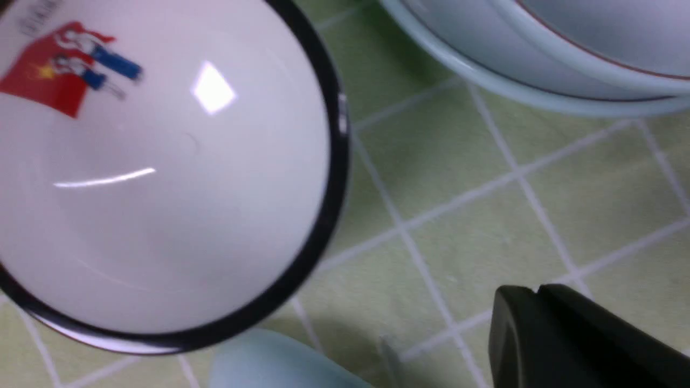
The depth of the white black-rimmed bowl at <161, 188> is 6.3 inches.
Judging by eye, point <407, 295> is 6.9 inches from the camera.
The distance separating the white black-rimmed bowl at <161, 188> and point <591, 275> is roughly 5.9 inches.
The segment joining point <310, 125> and point <407, 295> has a length of 3.0 inches.
The real-world distance between point <9, 305> and point <606, 64> is approximately 8.4 inches.
